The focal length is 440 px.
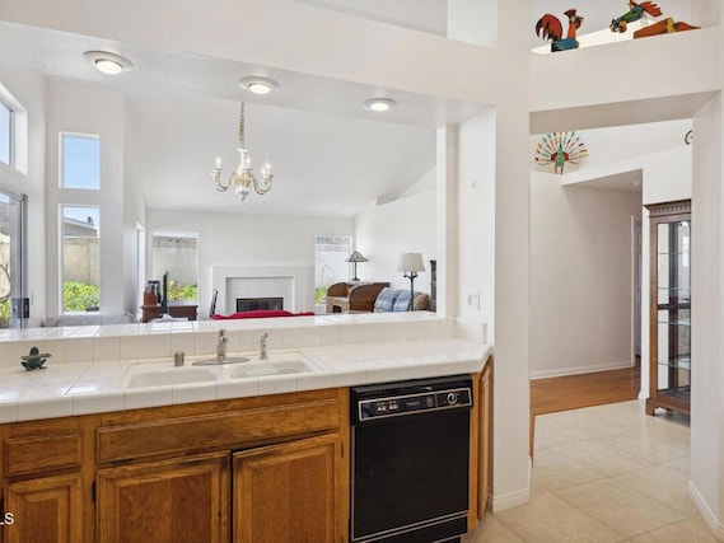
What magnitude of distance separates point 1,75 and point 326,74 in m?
3.75

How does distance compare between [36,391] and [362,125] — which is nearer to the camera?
[36,391]

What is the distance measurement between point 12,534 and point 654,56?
3495 mm

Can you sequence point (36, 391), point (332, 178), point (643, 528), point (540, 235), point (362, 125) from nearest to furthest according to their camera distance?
point (36, 391), point (643, 528), point (540, 235), point (362, 125), point (332, 178)

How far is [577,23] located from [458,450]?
2.50 meters

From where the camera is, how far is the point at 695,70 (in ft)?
7.49

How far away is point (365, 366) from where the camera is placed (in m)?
1.98

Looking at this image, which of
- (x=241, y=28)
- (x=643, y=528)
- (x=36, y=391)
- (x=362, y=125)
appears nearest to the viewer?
(x=36, y=391)

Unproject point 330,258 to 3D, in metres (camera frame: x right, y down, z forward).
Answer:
(-0.72, -0.29, 10.04)

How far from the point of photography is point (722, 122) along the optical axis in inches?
87.4

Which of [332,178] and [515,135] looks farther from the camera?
[332,178]

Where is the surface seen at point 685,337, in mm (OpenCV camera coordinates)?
(2878, 590, 3903)

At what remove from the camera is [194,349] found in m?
2.23

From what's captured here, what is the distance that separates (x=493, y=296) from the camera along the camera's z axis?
2.45m

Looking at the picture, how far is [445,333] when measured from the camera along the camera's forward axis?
274 centimetres

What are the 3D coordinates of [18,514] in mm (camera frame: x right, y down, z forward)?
(-1140, 806, 1470)

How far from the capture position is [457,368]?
6.95 ft

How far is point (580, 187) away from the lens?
17.6 feet

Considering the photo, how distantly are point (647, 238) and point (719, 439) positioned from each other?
2441 mm

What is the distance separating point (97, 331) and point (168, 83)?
1.26 metres

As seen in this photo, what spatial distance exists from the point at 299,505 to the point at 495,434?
1.17 metres

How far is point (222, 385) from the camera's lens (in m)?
1.70

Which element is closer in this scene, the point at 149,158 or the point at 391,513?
the point at 391,513
